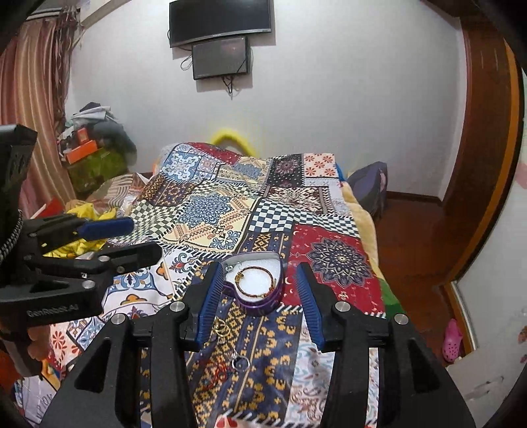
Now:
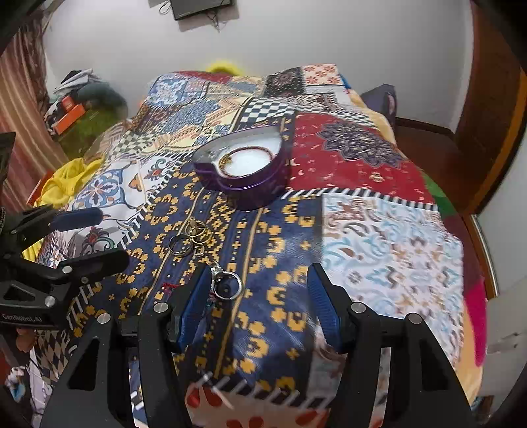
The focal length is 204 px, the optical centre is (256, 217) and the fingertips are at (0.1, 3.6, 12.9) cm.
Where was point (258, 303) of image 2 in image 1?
[259, 374]
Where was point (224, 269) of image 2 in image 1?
[239, 353]
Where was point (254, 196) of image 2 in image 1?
[259, 309]
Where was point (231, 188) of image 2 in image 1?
[245, 305]
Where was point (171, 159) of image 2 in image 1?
[191, 255]
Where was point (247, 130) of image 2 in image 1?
[256, 252]
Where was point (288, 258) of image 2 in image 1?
[277, 351]
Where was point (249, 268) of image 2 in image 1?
[254, 354]
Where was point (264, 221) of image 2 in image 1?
[264, 326]
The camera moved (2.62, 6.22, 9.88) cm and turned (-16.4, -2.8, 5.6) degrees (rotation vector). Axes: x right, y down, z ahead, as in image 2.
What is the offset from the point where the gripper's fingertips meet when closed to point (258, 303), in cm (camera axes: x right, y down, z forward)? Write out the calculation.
In image 1: (259, 374)
Lens distortion: too large to triangulate
Depth ≈ 12.1 cm
Right of the camera ≈ 0.1 cm
Down from the camera ≈ 5.4 cm
Offset = (right, down, depth) − fingertips = (0.1, 5.4, 12.1) − (0.1, 3.6, 12.9) = (0.0, 1.8, -0.8) cm
Would closing now pinch that exact spot? maybe
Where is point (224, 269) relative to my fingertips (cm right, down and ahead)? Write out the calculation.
In image 1: (239, 353)
Lens distortion: noticeable, but triangulation still works here
Without the rotation = (239, 353) rotated by (16.4, 2.8, -5.6) degrees = (260, 281)
Parallax in x = 260 − 224 = 36 px
Pixels from centre = 260 − 256 = 4 px
Depth = (focal length × move right − pixels from centre × move ahead) / parallax = (204 × 2.62 − 4 × 9.88) / 36 = (534.48 − 39.52) / 36 = 494.96 / 36 = 13.7 cm
Right of the camera = (x − centre x) × depth / focal length = (224 − 256) × 13.7 / 204 = -2.1 cm
Down from the camera = (y − centre y) × depth / focal length = (269 − 217) × 13.7 / 204 = 3.5 cm
Offset = (right, down, depth) − fingertips = (-2.1, 3.5, 13.7) − (0.1, 3.6, 12.9) = (-2.2, -0.1, 0.8) cm
Would closing now pinch that exact spot? maybe
